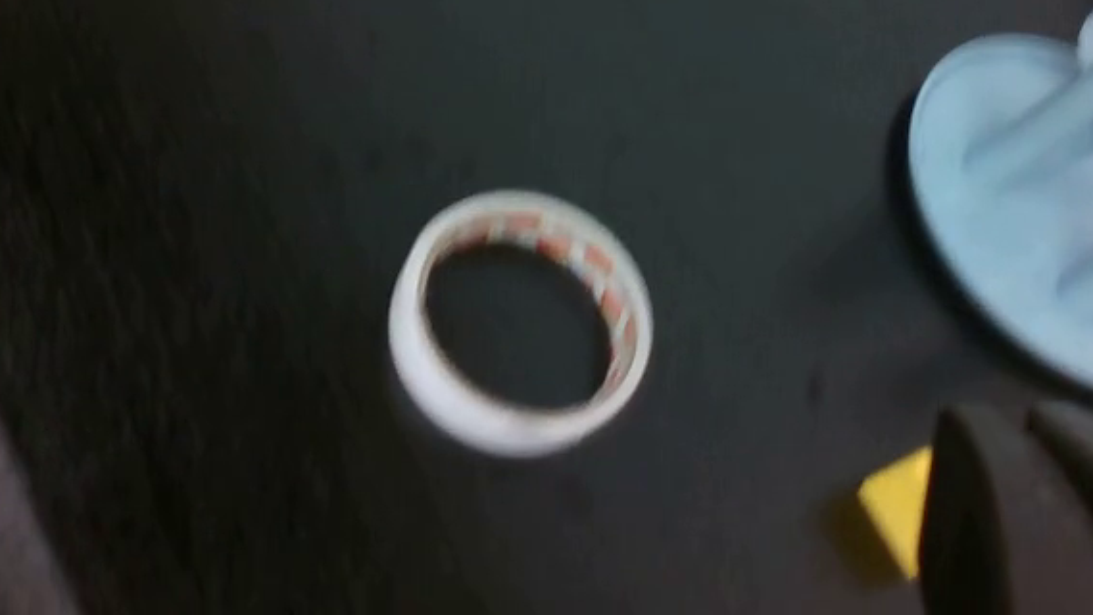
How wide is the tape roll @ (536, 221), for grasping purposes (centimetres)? I'd say 8.5 cm.
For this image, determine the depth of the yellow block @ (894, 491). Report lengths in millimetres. Depth: 402 mm.
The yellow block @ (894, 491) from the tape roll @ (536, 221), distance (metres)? Roughly 0.154 m in a straight line.
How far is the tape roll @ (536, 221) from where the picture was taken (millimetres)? 408 mm.
